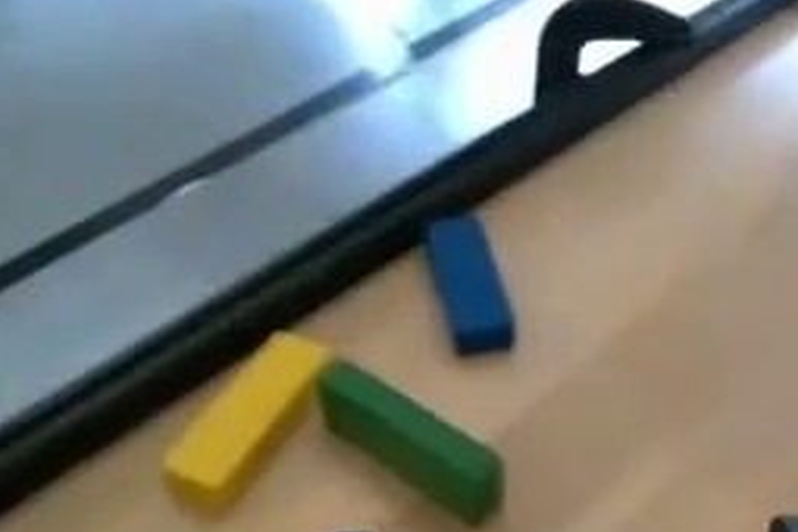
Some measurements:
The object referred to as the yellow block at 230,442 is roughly 7.6 cm long.
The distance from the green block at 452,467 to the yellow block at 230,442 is 8.1 cm.
